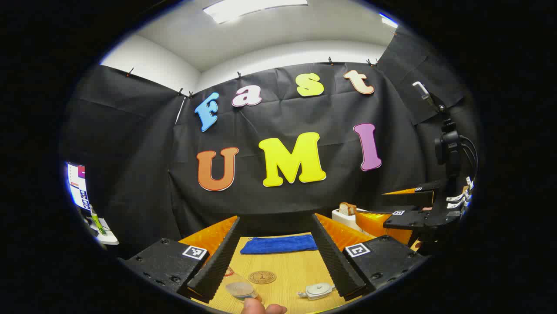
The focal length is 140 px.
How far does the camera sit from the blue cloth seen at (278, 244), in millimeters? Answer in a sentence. The z-distance from the camera to the blue cloth seen at (278, 244) is 558 millimeters.
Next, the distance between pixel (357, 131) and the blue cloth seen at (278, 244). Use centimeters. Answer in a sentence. The actual distance between pixel (357, 131) and the blue cloth seen at (278, 244) is close to 80.6 centimeters.
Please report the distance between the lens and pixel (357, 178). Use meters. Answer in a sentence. The depth of pixel (357, 178) is 0.671 meters.
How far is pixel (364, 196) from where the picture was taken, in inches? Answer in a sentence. From the viewpoint of this photo, pixel (364, 196) is 26.3 inches away.
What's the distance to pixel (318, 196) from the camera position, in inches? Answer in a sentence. The range from the camera to pixel (318, 196) is 26.6 inches.
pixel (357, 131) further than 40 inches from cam no
